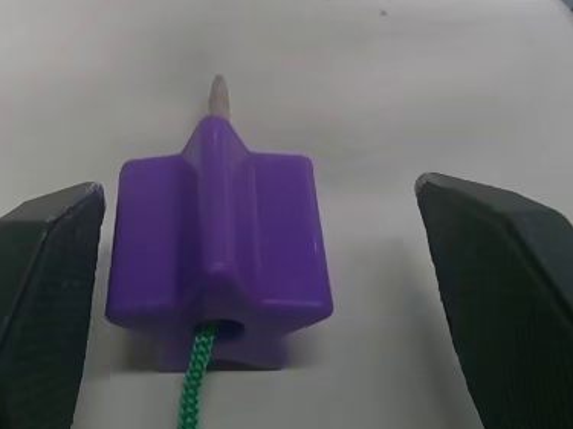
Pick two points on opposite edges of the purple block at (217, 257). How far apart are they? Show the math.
True span ≈ 3.7 cm
Edge pixels: (213, 116), (221, 359)
Apparent span = √((221 − 213)² + (359 − 116)²) = 243 px
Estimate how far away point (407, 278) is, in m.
0.10
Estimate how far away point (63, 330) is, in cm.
7.4
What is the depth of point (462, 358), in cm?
9.3
